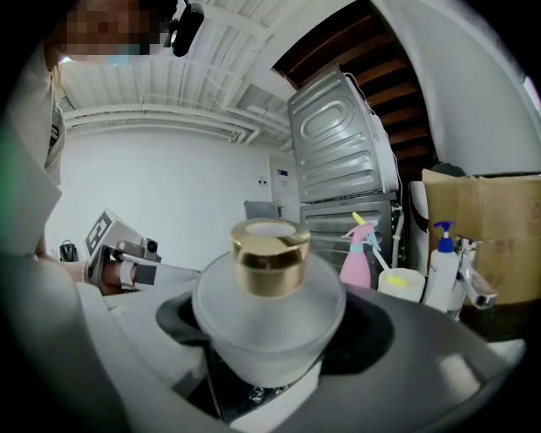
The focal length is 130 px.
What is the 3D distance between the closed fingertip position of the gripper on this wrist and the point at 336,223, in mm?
614

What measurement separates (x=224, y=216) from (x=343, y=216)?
1703 mm

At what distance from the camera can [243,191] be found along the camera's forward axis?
6.980 feet

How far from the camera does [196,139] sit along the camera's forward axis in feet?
5.557

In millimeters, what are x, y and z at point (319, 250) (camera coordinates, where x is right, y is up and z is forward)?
(279, -208, 700)

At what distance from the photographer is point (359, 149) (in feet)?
1.605

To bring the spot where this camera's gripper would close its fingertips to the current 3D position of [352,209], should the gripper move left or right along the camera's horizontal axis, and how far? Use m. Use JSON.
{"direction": "right", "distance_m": 0.388}

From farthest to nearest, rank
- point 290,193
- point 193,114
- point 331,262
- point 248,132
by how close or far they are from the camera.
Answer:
point 290,193 → point 248,132 → point 193,114 → point 331,262

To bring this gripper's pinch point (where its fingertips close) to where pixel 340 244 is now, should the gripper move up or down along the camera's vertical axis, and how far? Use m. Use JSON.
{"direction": "down", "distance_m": 0.100}

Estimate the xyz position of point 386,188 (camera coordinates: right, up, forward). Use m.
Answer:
(0.502, 0.117, 0.440)

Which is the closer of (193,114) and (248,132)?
(193,114)

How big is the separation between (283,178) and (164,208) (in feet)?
7.492

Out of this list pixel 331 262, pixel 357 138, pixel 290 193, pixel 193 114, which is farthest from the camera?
pixel 290 193

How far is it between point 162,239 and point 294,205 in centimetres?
252.9

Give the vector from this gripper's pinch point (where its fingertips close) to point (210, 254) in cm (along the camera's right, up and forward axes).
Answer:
(-89.5, -53.3, 161.0)

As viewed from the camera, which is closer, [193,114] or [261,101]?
[193,114]

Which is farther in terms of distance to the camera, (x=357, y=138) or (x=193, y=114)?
(x=193, y=114)

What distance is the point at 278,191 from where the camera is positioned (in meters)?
2.624

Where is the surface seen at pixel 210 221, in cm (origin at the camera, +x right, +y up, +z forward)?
(-90.2, -9.1, 175.9)

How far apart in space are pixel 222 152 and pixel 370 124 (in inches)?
82.06

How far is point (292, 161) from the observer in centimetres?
300.5

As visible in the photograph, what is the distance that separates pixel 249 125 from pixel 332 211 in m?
1.922

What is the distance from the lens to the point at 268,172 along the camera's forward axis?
2.508 meters

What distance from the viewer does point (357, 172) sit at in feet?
1.680

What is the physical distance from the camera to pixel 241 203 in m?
2.089

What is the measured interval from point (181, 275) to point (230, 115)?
2.238 metres

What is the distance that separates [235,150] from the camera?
210.4cm
